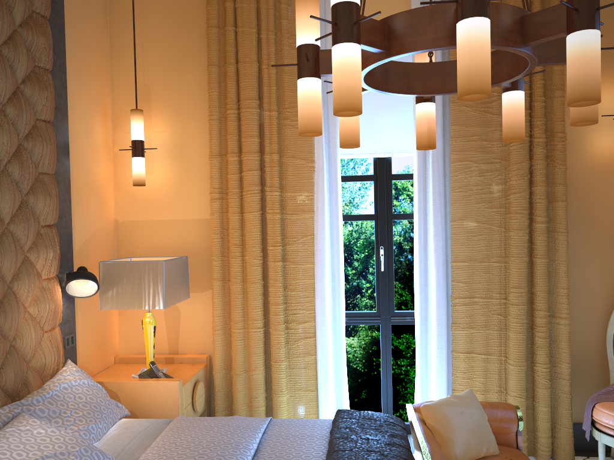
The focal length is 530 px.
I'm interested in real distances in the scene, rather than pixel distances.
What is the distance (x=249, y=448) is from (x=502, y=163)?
8.00 feet

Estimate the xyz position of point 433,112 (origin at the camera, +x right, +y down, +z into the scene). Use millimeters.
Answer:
(554, -563, 2333)

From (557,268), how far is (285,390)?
79.1 inches

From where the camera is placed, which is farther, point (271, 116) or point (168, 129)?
point (168, 129)

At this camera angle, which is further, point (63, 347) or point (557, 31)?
point (63, 347)

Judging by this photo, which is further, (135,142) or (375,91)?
(135,142)

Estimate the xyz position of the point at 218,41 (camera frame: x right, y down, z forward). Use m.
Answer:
(-0.61, -1.39, 3.69)

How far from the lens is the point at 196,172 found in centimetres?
391

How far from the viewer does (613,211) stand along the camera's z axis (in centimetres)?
366

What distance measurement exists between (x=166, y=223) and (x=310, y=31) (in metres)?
2.39

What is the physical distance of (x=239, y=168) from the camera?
3694mm

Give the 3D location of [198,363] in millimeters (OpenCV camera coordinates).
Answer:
(-786, 892, 3860)

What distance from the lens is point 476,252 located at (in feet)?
11.8

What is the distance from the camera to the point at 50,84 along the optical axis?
2990mm

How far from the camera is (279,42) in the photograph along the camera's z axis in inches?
145

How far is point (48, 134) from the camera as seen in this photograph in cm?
296

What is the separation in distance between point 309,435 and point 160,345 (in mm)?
1699

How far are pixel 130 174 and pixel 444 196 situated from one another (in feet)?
7.53

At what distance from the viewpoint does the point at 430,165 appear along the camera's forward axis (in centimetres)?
363

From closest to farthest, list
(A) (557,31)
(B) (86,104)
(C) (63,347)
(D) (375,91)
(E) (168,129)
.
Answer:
(A) (557,31)
(D) (375,91)
(C) (63,347)
(B) (86,104)
(E) (168,129)

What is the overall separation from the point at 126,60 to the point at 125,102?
31 cm

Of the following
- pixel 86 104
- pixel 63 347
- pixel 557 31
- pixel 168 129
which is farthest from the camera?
pixel 168 129

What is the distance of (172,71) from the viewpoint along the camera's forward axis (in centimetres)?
390
